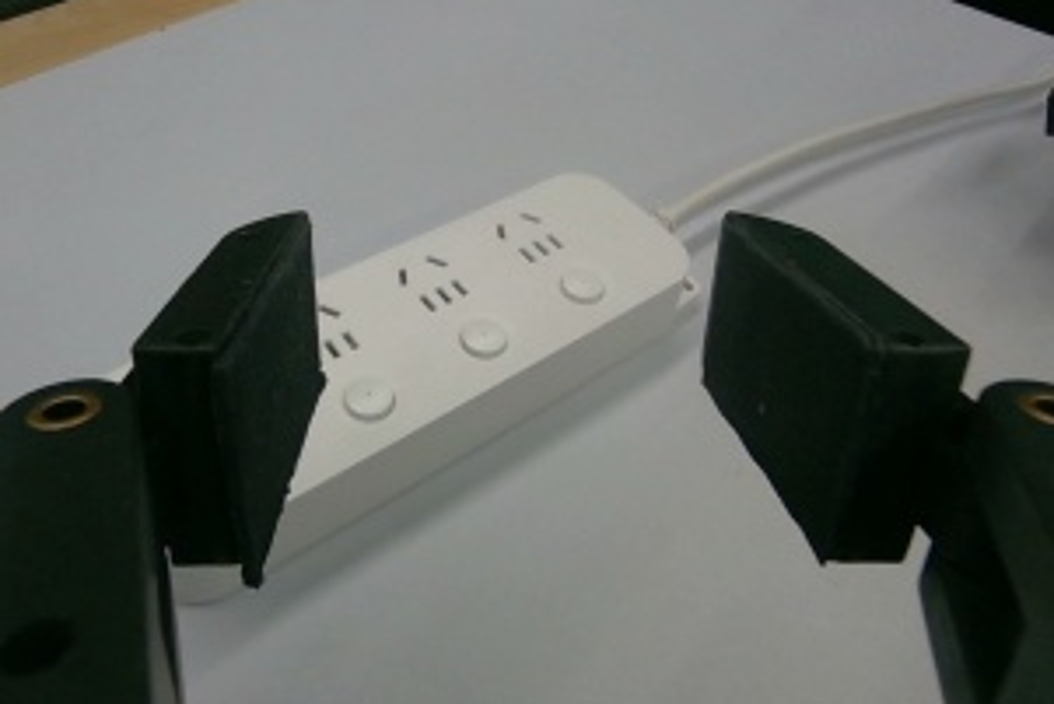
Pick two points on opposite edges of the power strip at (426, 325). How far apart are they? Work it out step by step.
Real size ≈ 7.3 cm
Edges: (383, 254), (494, 437)
Size in the image = √((494 - 383)² + (437 - 254)²) = 214 px
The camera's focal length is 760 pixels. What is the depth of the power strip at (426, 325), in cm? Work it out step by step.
Depth = focal length × real size / size in the image = 760 × 7.3 / 214 = 25.9 cm
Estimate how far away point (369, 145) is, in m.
0.361
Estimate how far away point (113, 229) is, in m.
0.314
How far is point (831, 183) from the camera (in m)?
0.357
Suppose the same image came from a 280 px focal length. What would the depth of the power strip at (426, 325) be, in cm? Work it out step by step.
Depth = focal length × real size / size in the image = 280 × 7.3 / 214 = 9.6 cm
